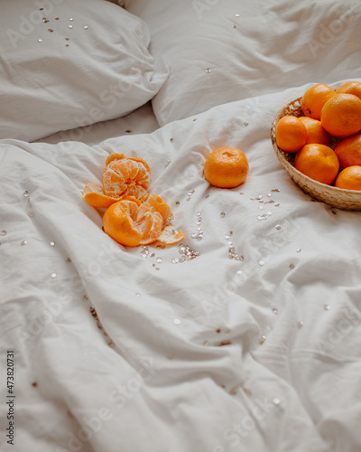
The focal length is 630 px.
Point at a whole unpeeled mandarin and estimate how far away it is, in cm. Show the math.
Position in the image: (226, 167)
Opposite edges: (204, 173), (247, 162)
Size in pixels = √((247 − 204)² + (173 − 162)²) = 44 px
Real size ≈ 6.2 cm
Distance from the camera = focal length × real size / size in pixels = 630 × 6.2 / 44 = 88.8 cm
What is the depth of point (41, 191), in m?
0.837
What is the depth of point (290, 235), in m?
0.816
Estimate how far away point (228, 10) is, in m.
1.065
